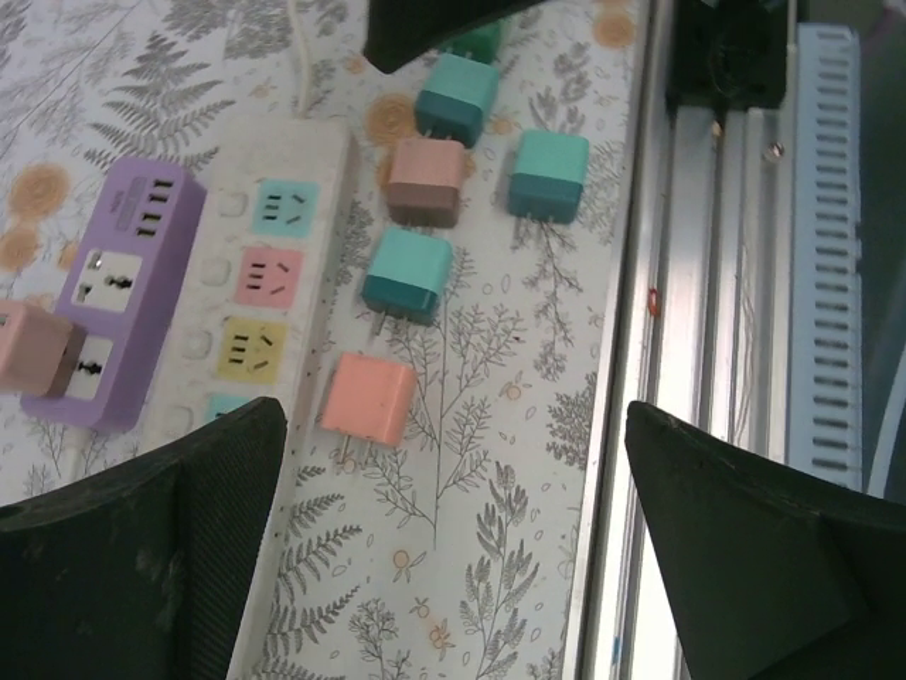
- How far apart are the jaw tips and the purple socket at (108, 303)? (Unit: centimeters) Tell me briefly.
- The fingertips are 24.9 cm from the purple socket at (108, 303).
